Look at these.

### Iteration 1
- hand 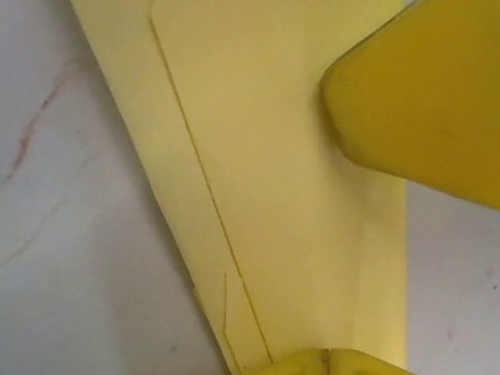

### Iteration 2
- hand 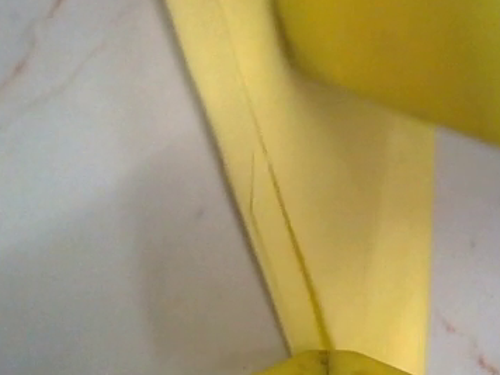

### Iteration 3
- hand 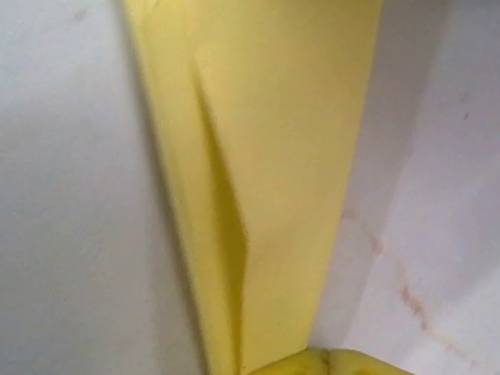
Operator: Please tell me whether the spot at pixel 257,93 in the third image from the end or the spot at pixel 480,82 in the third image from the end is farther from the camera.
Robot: My answer is the spot at pixel 257,93 in the third image from the end.
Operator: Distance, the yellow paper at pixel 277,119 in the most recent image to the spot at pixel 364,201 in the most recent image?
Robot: It's about 0.023m.
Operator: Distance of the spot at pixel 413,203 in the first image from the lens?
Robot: I'd estimate 0.100m.
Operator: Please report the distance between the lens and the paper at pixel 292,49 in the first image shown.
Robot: The camera is 0.086m from the paper at pixel 292,49 in the first image shown.
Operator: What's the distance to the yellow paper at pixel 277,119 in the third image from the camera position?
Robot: Roughly 0.077m from the viewpoint.
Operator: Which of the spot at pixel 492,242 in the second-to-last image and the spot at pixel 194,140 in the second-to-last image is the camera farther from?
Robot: I think the spot at pixel 492,242 in the second-to-last image.
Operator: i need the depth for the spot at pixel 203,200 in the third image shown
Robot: Somewhere near 0.073m.
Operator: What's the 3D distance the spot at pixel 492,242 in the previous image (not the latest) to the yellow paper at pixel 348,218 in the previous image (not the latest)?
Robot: About 0.037m apart.
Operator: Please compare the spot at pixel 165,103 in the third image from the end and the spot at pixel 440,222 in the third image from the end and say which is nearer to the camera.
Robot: The spot at pixel 165,103 in the third image from the end, I think.
